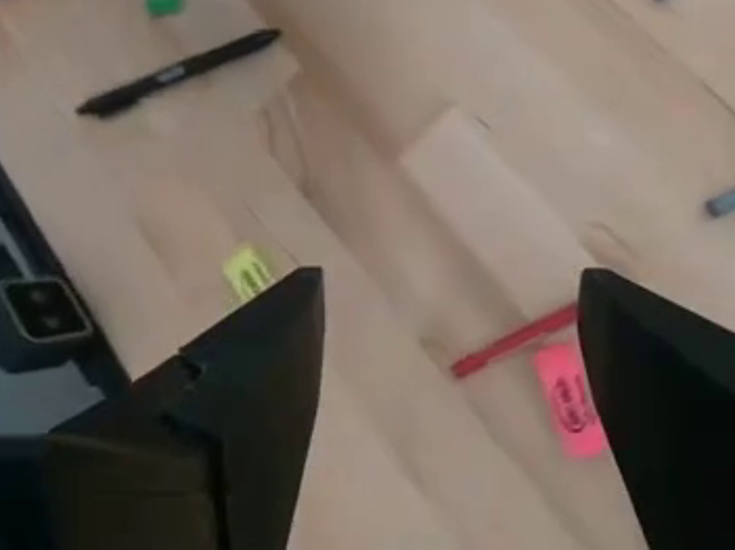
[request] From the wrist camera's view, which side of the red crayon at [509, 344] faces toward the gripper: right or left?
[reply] Left.
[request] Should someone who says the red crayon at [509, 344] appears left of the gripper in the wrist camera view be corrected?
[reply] Yes.
